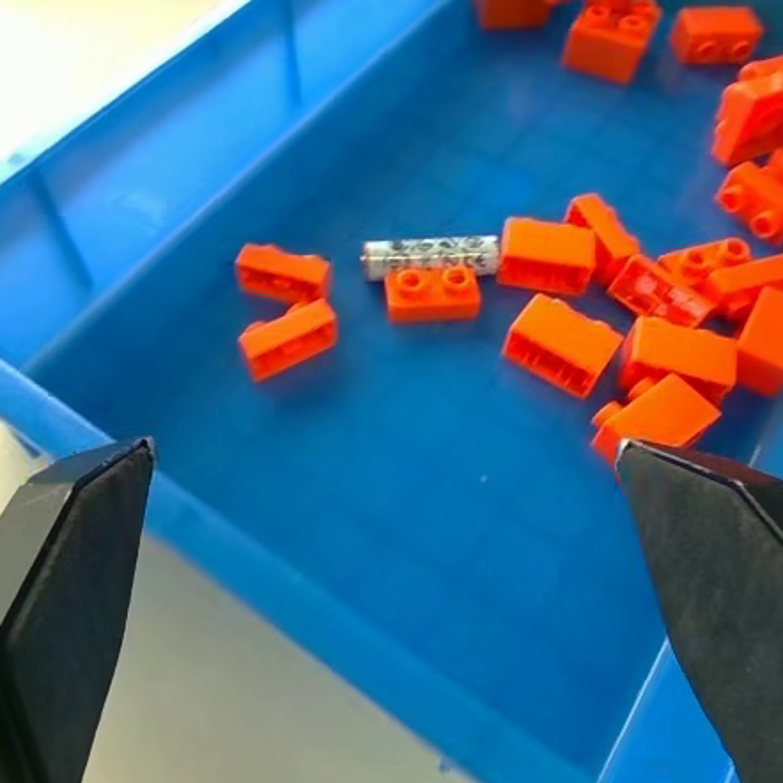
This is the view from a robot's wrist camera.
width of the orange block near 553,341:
0.029 meters
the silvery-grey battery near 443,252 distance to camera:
0.231 meters
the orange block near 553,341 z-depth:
0.209 meters
